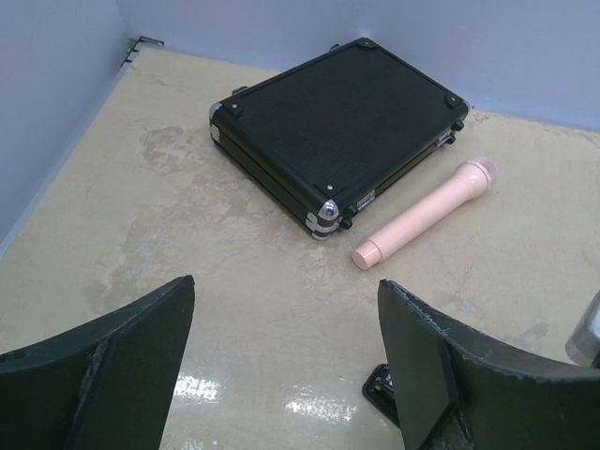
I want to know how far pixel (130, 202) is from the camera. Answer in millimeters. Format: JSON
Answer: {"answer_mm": 414}
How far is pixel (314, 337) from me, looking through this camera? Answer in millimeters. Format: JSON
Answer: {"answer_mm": 357}
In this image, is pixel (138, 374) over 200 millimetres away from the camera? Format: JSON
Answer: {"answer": false}
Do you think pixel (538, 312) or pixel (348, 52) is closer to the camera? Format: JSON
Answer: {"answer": "pixel (538, 312)"}
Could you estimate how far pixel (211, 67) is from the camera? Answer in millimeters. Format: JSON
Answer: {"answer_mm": 567}
